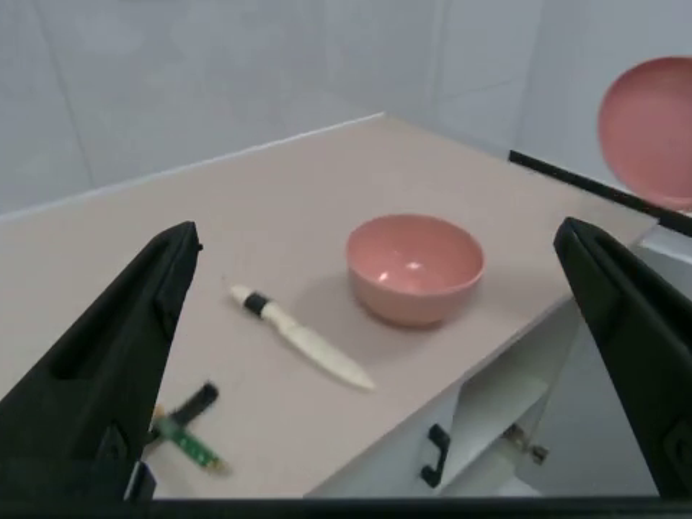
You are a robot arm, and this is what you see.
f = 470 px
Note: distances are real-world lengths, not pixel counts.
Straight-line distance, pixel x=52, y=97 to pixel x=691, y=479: 76.0 cm.
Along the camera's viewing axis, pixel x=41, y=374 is 7.8 cm out.
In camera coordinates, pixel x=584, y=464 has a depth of 90.8 cm.
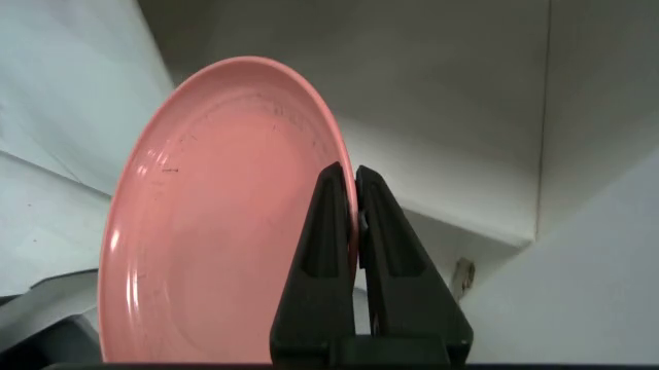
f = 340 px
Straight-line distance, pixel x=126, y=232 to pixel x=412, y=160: 25.0 cm.
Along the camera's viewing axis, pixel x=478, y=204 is 30.4 cm out.
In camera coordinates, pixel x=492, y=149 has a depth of 33.1 cm.
